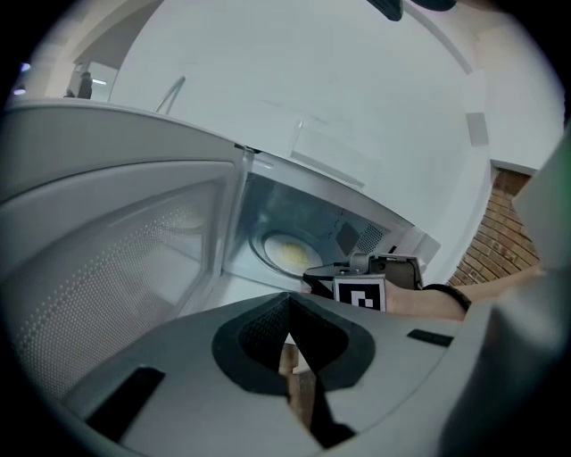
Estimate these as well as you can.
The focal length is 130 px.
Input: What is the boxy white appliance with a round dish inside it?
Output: It looks like a microwave oven.
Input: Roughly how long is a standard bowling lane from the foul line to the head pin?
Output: About 18 metres (60 feet)
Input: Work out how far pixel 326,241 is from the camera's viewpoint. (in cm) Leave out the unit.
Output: 47.9
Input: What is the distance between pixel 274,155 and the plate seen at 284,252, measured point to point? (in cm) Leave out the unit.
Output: 24.3
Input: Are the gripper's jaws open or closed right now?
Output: They look closed, or nearly so.
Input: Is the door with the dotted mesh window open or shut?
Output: The door is swung wide open.
